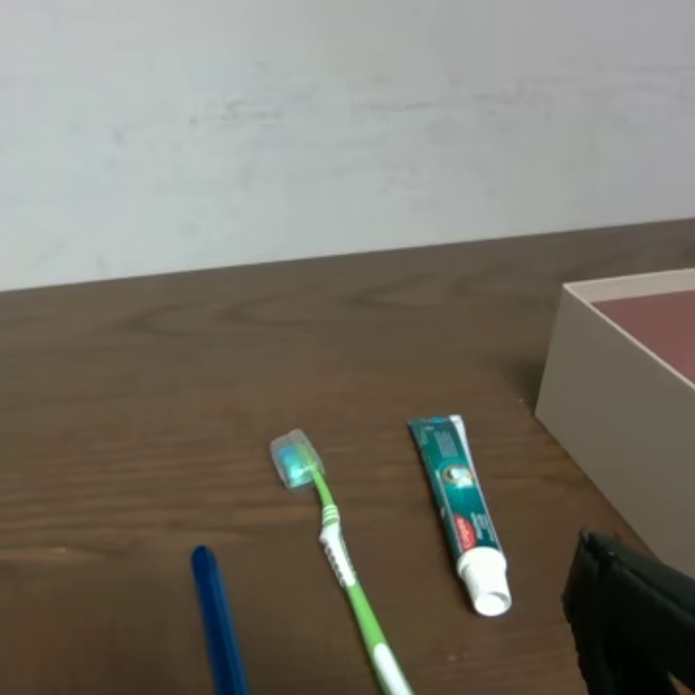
Query: Quick one: is the small toothpaste tube @ (437, 433) under 10 mm wide?
Result: no
Query: What is the distance between the camera and the small toothpaste tube @ (437, 433)?
Result: 366 mm
Query: Tell me the distance from the viewpoint to the toothbrush @ (296, 460).
Result: 361 mm
